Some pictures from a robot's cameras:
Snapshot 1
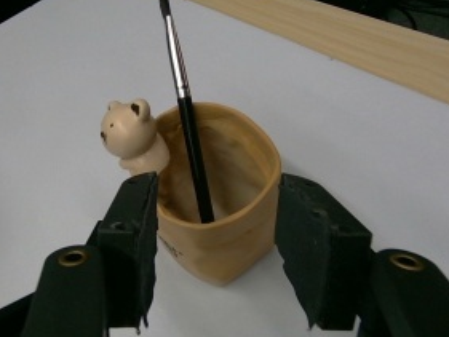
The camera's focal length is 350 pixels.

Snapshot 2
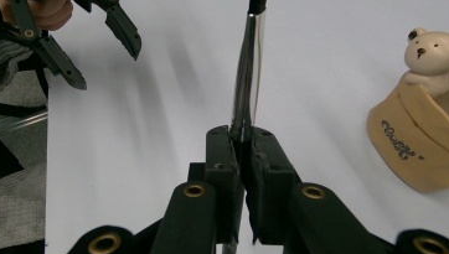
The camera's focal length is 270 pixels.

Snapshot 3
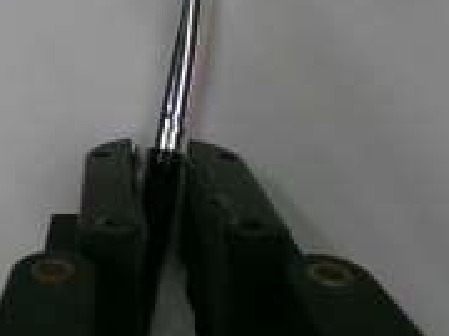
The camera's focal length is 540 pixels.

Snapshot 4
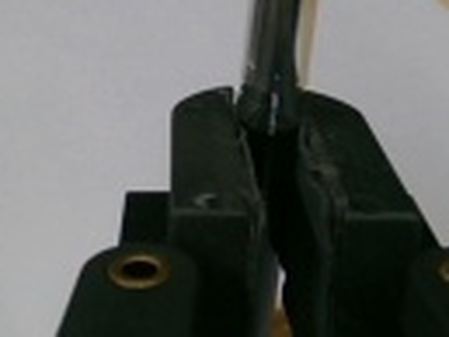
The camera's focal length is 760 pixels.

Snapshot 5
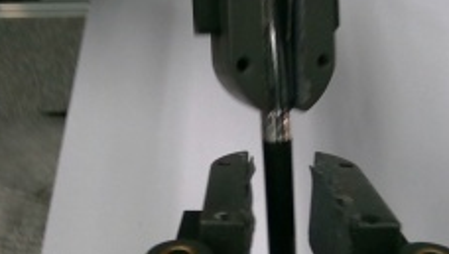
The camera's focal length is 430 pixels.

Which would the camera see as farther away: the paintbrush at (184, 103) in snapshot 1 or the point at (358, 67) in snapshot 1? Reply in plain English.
Seen from the camera, of the paintbrush at (184, 103) in snapshot 1 and the point at (358, 67) in snapshot 1 the further one is the point at (358, 67) in snapshot 1.
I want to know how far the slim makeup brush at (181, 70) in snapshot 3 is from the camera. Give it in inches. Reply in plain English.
From where the picture was taken, the slim makeup brush at (181, 70) in snapshot 3 is about 4.3 inches away.
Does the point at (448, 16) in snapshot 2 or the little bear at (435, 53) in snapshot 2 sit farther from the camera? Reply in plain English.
In terms of distance to the camera, between the point at (448, 16) in snapshot 2 and the little bear at (435, 53) in snapshot 2 the larger belongs to the point at (448, 16) in snapshot 2.
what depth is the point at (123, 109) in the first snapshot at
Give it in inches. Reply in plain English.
The distance between the lens and the point at (123, 109) in the first snapshot is 5.9 inches.
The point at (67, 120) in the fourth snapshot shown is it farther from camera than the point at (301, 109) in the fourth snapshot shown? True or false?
true
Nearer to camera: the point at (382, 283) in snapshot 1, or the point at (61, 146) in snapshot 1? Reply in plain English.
From the camera's viewpoint, the closer of the point at (382, 283) in snapshot 1 and the point at (61, 146) in snapshot 1 is the point at (382, 283) in snapshot 1.
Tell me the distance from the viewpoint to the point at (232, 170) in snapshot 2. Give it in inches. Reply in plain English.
Looking through the camera, the point at (232, 170) in snapshot 2 is about 3.1 inches away.
